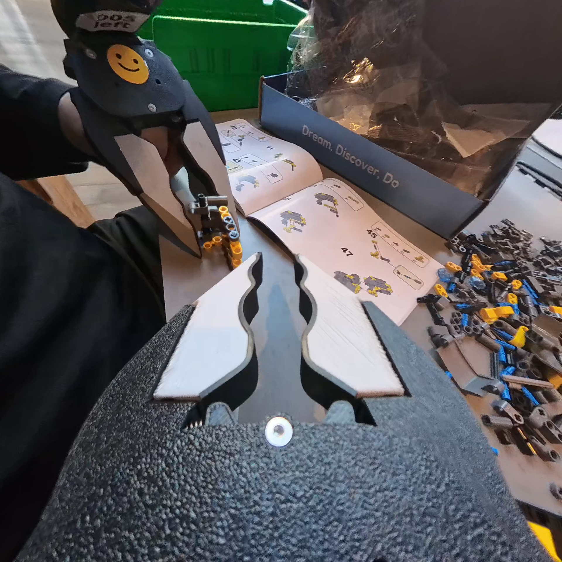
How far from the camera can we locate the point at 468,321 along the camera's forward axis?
21.2 centimetres

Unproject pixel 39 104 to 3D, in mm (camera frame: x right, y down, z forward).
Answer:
(-224, -163, 218)

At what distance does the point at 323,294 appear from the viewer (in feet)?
0.334

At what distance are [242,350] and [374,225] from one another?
0.794ft

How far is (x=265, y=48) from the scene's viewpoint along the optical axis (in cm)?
34.2

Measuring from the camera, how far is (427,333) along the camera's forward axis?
0.204m

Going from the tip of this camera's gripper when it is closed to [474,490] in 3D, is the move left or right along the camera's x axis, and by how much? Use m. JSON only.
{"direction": "right", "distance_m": 0.039}

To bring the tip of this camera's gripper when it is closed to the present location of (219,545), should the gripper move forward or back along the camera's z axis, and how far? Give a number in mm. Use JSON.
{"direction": "back", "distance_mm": 115}

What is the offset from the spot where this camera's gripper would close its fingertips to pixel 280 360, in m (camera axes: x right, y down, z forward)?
(0.000, 0.073, 0.021)

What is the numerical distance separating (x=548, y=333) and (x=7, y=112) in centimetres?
53.7

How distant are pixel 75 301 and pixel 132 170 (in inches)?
3.94

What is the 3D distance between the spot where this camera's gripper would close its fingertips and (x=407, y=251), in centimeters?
17.4

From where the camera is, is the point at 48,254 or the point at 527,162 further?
the point at 527,162

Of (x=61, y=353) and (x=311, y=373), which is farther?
(x=61, y=353)

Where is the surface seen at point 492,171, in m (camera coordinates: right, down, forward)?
(0.219, -0.114, 0.245)

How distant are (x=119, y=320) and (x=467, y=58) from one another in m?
0.441

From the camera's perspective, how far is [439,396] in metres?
0.063

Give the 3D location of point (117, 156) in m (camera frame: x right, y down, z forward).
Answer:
(-0.117, -0.089, 0.168)

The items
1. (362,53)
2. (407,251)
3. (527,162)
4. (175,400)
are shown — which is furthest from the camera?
(527,162)

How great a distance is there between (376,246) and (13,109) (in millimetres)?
377

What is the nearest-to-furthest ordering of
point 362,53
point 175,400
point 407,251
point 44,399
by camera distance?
point 175,400 < point 44,399 < point 407,251 < point 362,53

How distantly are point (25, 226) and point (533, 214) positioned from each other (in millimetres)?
561

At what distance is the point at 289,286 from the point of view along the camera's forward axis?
0.212 m

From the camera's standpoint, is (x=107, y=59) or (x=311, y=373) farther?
(x=107, y=59)

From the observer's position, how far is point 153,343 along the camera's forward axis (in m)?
0.077

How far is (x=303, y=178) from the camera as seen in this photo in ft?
0.957

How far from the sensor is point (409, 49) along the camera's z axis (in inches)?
11.06
